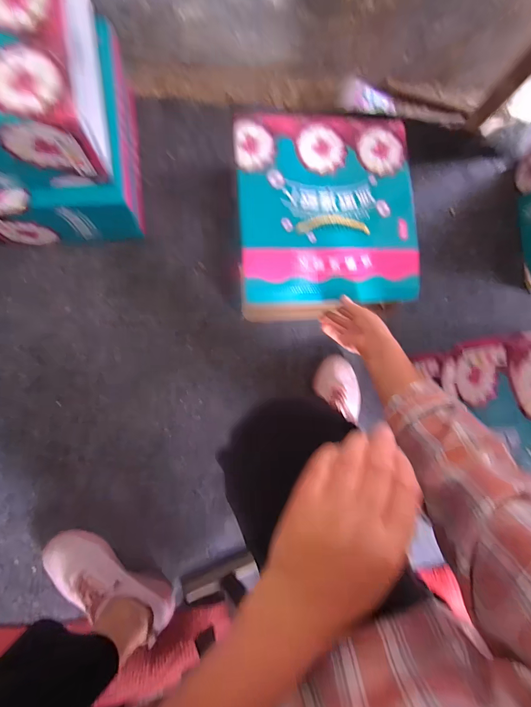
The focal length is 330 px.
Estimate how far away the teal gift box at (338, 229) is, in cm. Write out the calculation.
Edge pixels: (315, 115), (315, 319)
Actual size: about 39.9 cm
Apparent size = 319 - 115 = 204 px
Distance = focal length * actual size / apparent size = 330 * 39.9 / 204 = 64.5 cm
